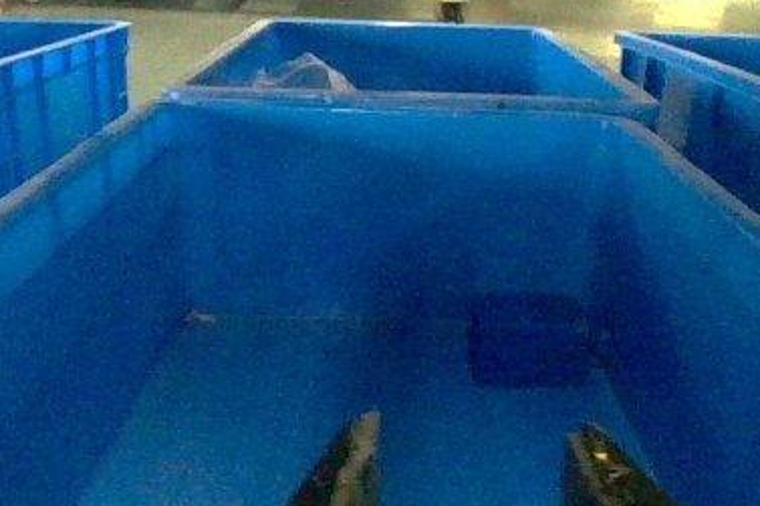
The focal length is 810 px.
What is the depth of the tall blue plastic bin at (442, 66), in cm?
70.5
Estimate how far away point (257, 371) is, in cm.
52.5
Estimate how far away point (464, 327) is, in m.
0.574
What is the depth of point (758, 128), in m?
0.630
